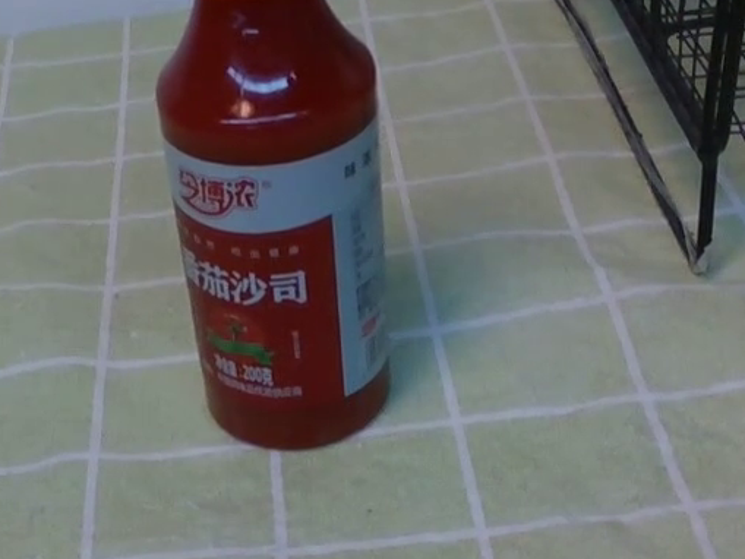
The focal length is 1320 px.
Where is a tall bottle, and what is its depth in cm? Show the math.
Pixel: (265, 82)
Edges: (168, 174), (379, 161)
Span in the image = sqrt((379 - 168)**2 + (174 - 161)**2) = 211 px
Real span ~ 4.8 cm
Distance from the camera = focal length * real span / span in the image = 1320 * 4.8 / 211 = 30.0 cm
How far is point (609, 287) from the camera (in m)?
0.382
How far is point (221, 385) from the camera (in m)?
0.344
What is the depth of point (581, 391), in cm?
35.0
